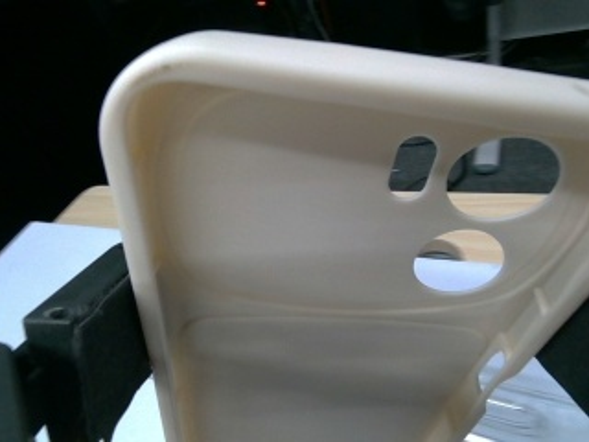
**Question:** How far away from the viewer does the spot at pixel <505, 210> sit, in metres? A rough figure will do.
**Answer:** Around 0.34 metres.

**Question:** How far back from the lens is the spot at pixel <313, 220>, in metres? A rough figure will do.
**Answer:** Around 0.07 metres.

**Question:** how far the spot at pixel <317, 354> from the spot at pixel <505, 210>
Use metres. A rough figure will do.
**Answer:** It's about 0.31 metres.

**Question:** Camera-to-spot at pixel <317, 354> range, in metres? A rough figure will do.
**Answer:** It's 0.09 metres away.

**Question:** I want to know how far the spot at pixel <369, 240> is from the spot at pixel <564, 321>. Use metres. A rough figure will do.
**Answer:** About 0.04 metres.

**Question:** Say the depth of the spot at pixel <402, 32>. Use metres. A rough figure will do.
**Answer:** 1.20 metres from the camera.

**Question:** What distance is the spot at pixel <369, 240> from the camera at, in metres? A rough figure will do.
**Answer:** Roughly 0.07 metres.

